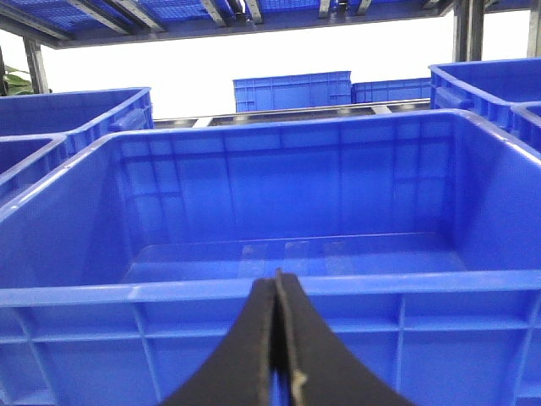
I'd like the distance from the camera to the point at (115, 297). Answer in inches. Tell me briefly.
The camera is separated from the point at (115, 297) by 8.6 inches.
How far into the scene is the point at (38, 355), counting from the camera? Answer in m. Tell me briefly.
Looking through the camera, the point at (38, 355) is about 0.238 metres away.
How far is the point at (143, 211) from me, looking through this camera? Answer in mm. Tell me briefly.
Relative to the camera, the point at (143, 211) sits at a depth of 548 millimetres.
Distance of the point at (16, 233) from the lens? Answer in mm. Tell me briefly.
Looking through the camera, the point at (16, 233) is about 327 millimetres away.
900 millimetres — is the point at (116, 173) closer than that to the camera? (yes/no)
yes
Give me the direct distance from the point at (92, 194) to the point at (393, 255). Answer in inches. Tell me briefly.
As the crow flies, the point at (92, 194) to the point at (393, 255) is 13.8 inches.
